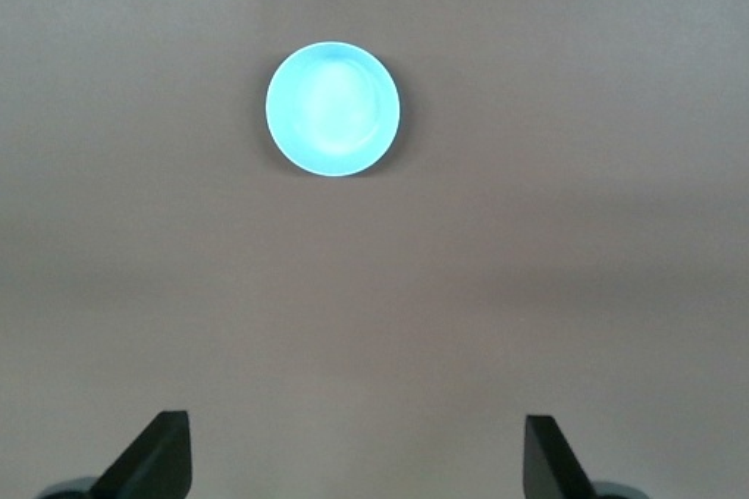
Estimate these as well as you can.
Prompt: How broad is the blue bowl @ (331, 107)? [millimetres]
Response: 125mm

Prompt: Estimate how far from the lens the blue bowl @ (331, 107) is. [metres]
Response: 0.551m

